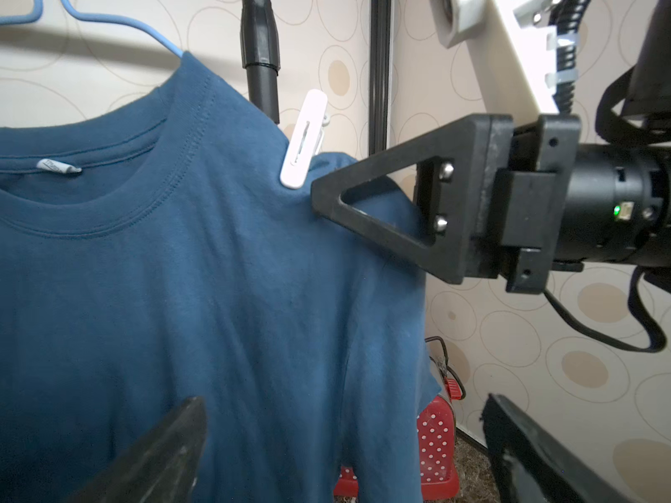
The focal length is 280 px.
Looking at the blue shirt at column 164, row 283 and the surface at column 473, row 19, the camera sits closer to the surface at column 473, row 19.
Taking depth into account, the surface at column 560, row 158 and the blue shirt at column 164, row 283 are twenty-two centimetres apart.
Taking depth into account, the surface at column 575, row 413 and the surface at column 44, row 198 are seventy-two centimetres apart.
Measured in 3D, the distance from the surface at column 473, row 19 to the surface at column 509, row 334 is fifty-four centimetres.
In this photo, of the surface at column 575, row 413 and the surface at column 319, row 360, the one closer to the camera is the surface at column 319, row 360.
Looking at the surface at column 560, row 158 and the surface at column 509, row 334, what sits nearer the lens is the surface at column 560, row 158.
